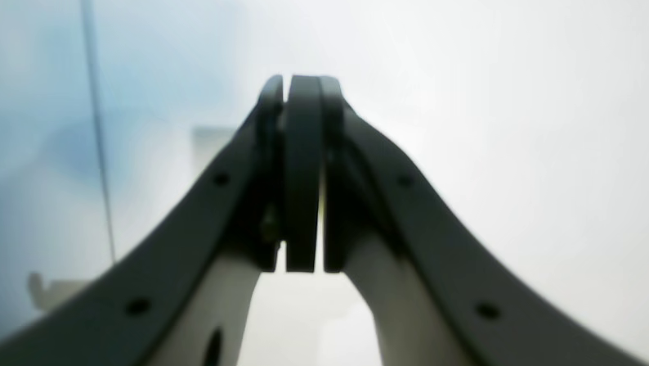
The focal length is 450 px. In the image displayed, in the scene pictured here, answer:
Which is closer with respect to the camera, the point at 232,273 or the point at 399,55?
the point at 232,273

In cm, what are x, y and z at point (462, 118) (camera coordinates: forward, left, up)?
(19.7, -6.0, 2.9)

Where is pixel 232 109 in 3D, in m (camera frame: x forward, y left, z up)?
(0.173, 0.036, 0.029)

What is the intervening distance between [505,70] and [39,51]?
0.607ft

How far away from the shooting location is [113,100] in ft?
0.534

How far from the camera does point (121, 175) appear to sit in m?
0.171

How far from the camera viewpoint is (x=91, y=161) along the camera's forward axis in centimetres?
16.7

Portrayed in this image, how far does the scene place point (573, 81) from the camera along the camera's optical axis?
0.204m

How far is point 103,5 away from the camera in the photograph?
153mm

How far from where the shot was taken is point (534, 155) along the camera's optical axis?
210 mm

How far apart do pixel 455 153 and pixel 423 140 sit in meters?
0.017

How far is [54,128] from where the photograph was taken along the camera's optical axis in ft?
0.528

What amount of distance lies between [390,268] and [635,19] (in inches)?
7.94

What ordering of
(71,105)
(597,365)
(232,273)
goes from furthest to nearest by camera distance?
(71,105) → (232,273) → (597,365)

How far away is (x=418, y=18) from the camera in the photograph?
17.9 cm

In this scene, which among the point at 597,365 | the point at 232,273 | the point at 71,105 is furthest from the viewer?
the point at 71,105

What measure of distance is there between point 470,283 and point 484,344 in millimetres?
10

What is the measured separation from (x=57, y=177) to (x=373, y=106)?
127 millimetres

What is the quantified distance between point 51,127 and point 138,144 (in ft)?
0.101

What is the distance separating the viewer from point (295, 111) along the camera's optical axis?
0.092 meters

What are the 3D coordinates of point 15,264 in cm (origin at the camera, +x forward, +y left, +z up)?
(17.2, 12.0, -3.2)

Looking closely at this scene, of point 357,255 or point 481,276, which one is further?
point 357,255
